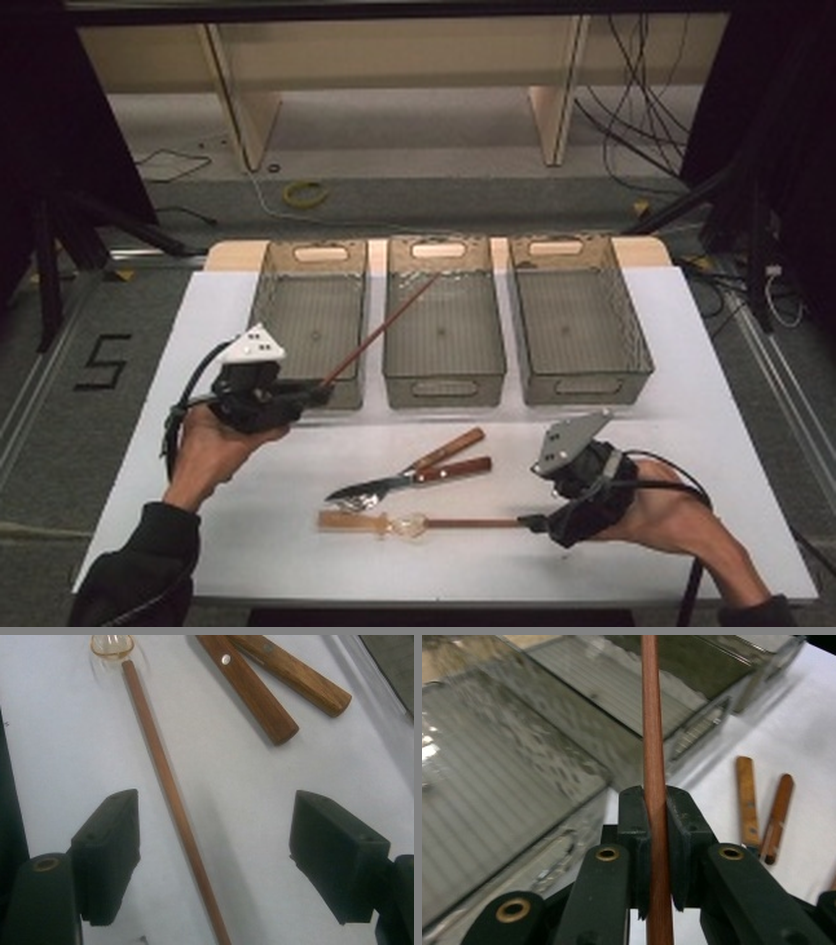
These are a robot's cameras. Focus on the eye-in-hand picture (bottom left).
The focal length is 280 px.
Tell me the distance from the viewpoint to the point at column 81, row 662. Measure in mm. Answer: 178
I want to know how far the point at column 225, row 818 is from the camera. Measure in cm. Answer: 16.0
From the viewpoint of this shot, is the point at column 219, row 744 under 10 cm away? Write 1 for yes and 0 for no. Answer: 0
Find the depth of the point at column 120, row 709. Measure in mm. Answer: 172
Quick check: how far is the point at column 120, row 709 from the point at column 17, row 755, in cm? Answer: 6.7
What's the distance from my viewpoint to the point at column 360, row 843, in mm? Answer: 70
